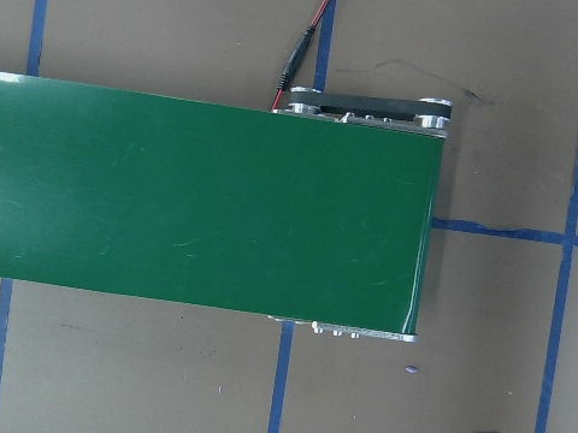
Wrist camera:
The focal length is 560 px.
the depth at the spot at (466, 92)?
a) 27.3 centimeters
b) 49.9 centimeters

b

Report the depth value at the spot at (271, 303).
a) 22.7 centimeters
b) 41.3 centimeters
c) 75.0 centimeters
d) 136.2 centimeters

b

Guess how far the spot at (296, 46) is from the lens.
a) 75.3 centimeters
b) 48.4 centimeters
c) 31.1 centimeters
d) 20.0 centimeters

b

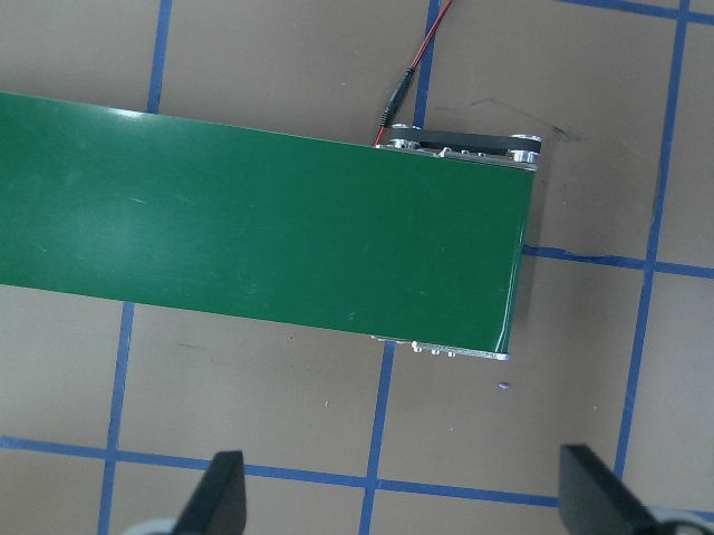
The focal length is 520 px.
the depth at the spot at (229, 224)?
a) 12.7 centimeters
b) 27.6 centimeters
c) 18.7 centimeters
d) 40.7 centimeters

d

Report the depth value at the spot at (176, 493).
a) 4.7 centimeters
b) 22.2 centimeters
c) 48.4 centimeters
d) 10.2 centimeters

c

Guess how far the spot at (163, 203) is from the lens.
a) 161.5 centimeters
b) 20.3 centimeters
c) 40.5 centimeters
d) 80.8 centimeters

c

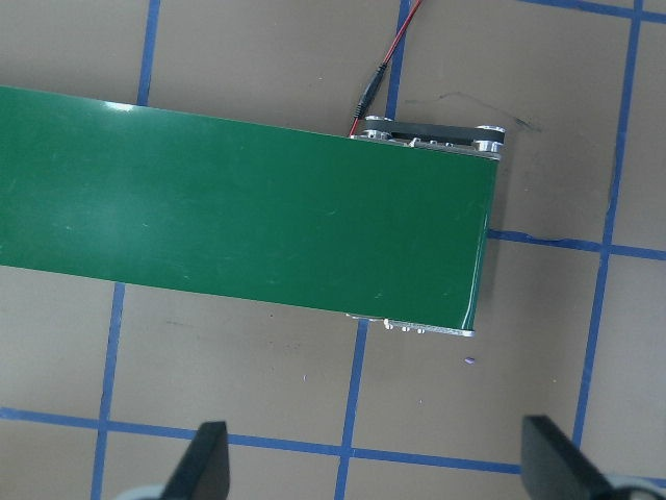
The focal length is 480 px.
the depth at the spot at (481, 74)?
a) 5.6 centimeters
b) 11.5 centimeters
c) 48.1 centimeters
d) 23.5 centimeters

c

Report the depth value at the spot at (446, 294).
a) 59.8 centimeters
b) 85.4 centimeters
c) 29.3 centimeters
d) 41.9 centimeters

d

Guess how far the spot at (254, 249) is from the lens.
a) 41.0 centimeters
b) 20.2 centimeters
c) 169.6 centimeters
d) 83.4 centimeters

a

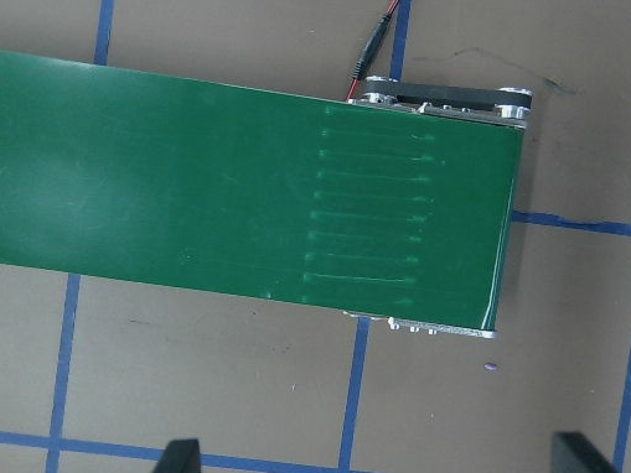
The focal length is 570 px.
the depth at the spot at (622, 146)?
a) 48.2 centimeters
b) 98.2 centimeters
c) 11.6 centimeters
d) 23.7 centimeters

a

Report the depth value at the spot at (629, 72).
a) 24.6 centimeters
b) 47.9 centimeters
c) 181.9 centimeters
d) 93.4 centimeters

b

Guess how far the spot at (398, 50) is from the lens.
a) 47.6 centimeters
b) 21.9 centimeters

a

